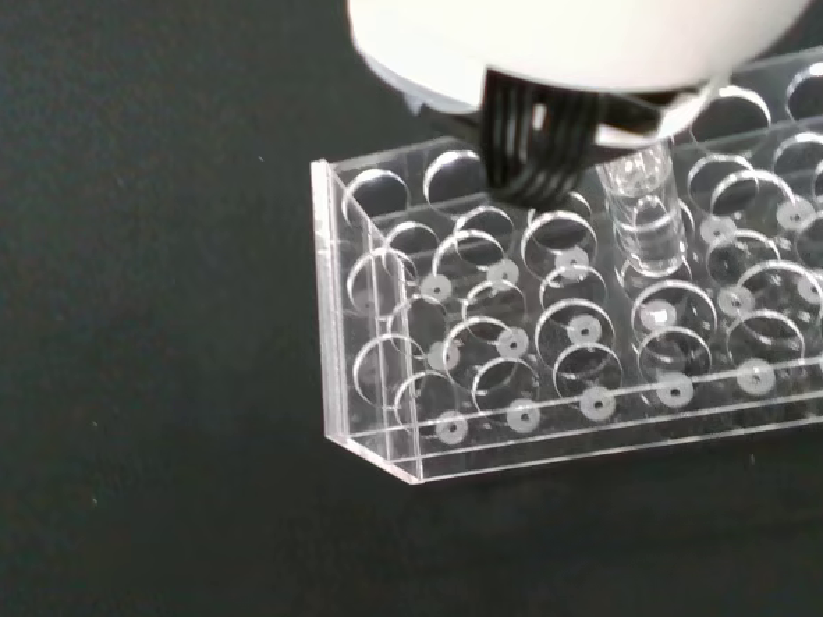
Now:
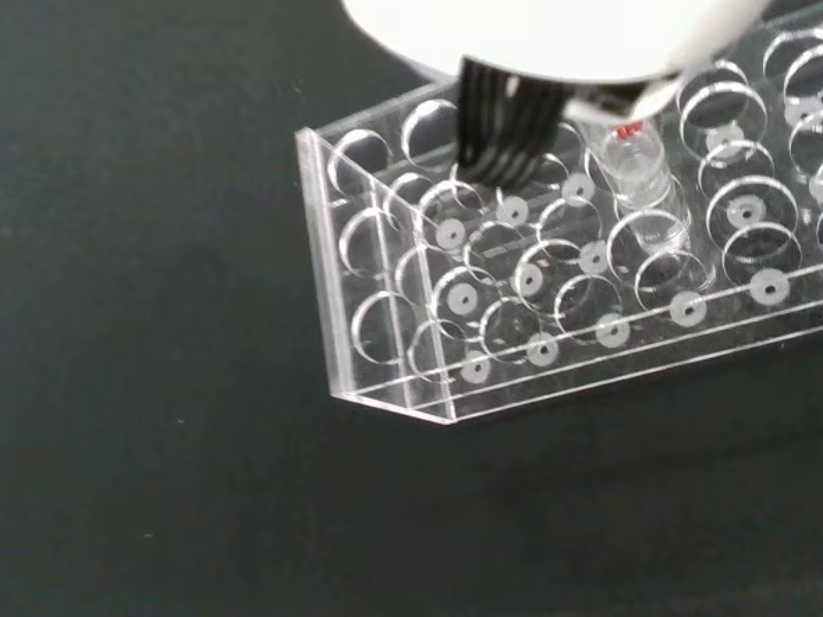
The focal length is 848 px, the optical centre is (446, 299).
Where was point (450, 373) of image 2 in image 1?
[424, 431]
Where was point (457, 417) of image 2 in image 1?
[424, 477]
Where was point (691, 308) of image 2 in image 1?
[676, 389]
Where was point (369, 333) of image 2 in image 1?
[365, 376]
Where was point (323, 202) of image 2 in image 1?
[333, 238]
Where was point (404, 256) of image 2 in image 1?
[398, 305]
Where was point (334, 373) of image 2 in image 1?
[330, 413]
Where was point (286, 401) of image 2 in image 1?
[237, 445]
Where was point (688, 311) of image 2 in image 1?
[674, 392]
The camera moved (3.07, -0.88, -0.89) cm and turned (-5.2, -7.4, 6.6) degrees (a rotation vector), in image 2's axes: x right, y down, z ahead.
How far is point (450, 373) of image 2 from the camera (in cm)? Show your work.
Match in image 1: (424, 431)
Lens distortion: small
With the camera's turn undone = (424, 431) rotated by (5.2, 7.4, -6.6) degrees = (544, 349)
Disparity in x = 544 − 450 = 94 px
Pixels from centre = 544 − 446 = 98 px
Depth = (focal length × move right − pixels from centre × move ahead) ÷ disparity = (848 × 3.07 − 98 × (-0.89)) ÷ 94 = (2603.36 − (-87.22)) ÷ 94 = 2690.58 ÷ 94 = 28.6 cm
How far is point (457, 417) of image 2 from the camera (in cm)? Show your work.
Match in image 1: (424, 477)
Lens distortion: small
With the camera's turn undone = (424, 477) rotated by (5.2, 7.4, -6.6) degrees = (549, 394)
Disparity in x = 549 − 457 = 92 px
Pixels from centre = 549 − 446 = 103 px
Depth = (focal length × move right − pixels from centre × move ahead) ÷ disparity = (848 × 3.07 − 103 × (-0.89)) ÷ 92 = (2603.36 − (-91.67)) ÷ 92 = 2695.03 ÷ 92 = 29.3 cm
